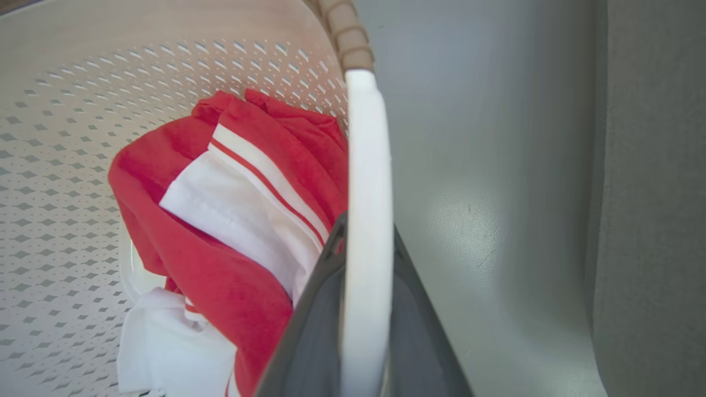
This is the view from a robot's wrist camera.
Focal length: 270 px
Seen from the camera, point 199,48 lies at a depth of 0.171 m.
